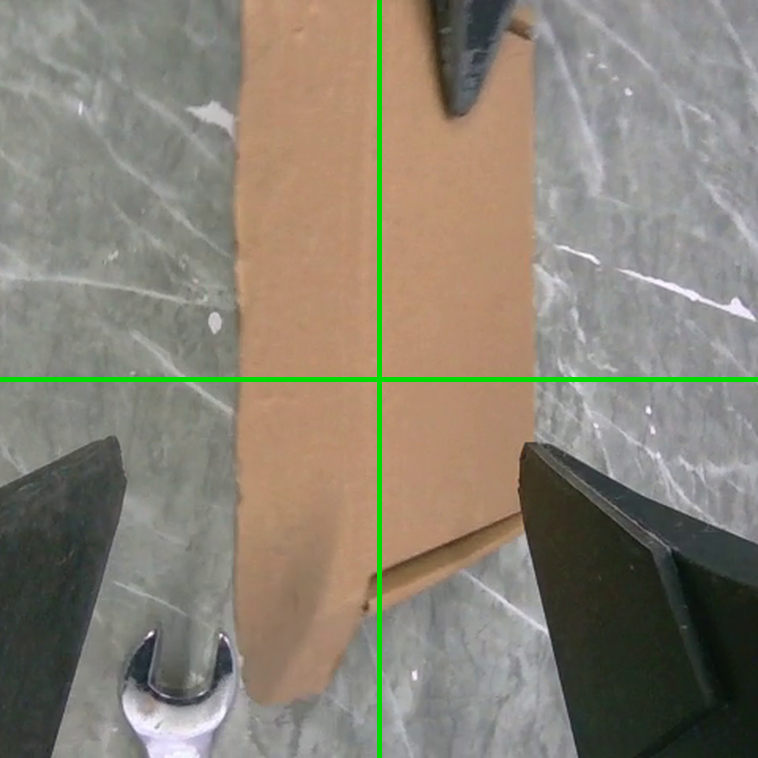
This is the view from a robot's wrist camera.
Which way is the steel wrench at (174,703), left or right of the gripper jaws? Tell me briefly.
left

